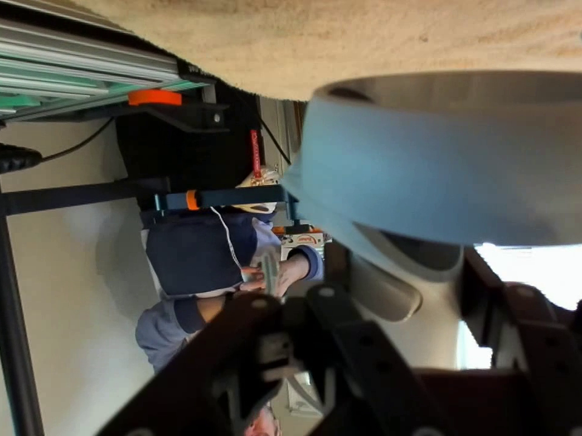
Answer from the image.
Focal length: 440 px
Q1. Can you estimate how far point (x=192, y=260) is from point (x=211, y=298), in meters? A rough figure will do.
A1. 0.10

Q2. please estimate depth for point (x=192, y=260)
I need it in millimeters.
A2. 1104

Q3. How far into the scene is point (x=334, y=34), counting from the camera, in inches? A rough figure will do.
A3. 9

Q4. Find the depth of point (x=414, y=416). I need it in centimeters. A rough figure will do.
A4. 7

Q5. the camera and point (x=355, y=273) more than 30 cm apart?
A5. Nope

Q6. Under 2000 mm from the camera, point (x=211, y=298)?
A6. Yep

